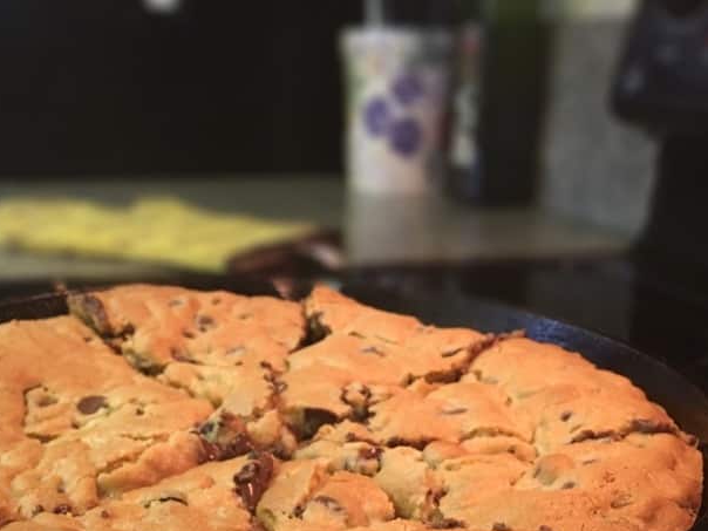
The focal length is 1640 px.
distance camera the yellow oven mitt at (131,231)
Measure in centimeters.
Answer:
About 105.4 cm.
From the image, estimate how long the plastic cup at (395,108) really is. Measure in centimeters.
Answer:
About 12.7 cm.
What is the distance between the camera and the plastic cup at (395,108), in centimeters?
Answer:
About 126.1 cm.
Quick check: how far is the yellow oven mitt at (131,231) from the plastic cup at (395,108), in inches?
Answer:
About 11.8 in.
